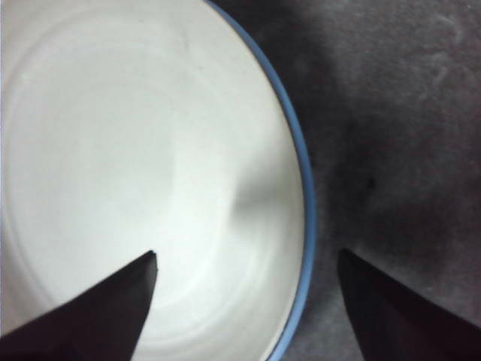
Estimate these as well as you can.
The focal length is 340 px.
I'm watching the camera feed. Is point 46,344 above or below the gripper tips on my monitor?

Below.

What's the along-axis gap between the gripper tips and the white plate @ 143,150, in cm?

5.9 centimeters.

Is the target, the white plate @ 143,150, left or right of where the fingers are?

Left.

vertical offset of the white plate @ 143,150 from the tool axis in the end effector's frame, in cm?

Up: 2.4 centimeters.

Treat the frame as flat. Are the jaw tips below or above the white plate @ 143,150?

Below.

